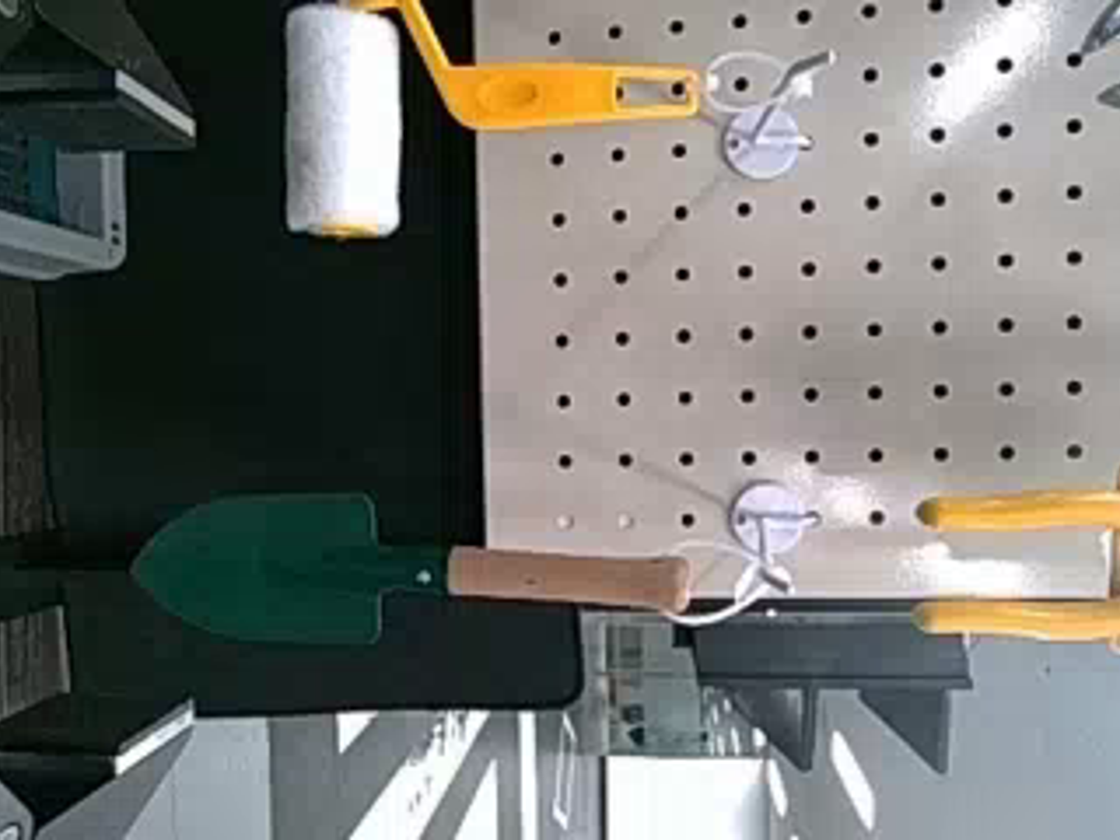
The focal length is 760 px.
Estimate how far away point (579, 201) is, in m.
0.360
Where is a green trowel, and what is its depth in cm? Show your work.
Pixel: (397, 572)
Edge pixels: (134, 568), (687, 568)
Span in the image = 687 - 134 = 553 px
Real span ≈ 21.1 cm
Depth = focal length · real span / span in the image = 760 · 21.1 / 553 = 29.0 cm
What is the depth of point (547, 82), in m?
0.275
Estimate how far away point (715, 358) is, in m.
0.354
